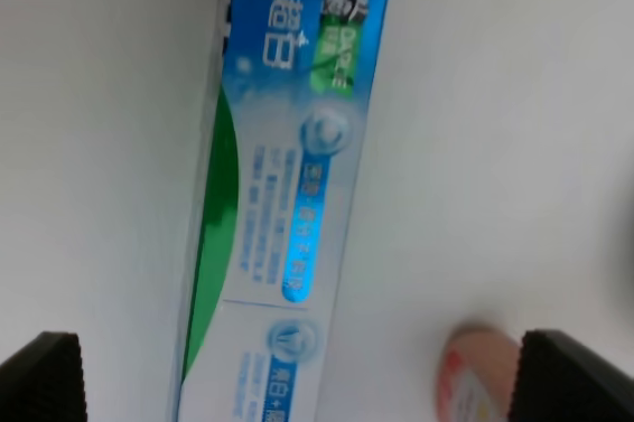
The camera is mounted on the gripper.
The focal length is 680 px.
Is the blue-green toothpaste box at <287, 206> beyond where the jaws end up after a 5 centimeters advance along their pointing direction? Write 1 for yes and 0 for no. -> 1
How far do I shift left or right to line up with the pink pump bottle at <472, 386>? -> 0.066 meters right
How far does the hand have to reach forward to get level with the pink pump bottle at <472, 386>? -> 0.099 meters
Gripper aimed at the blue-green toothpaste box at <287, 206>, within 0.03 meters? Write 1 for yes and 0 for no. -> 1
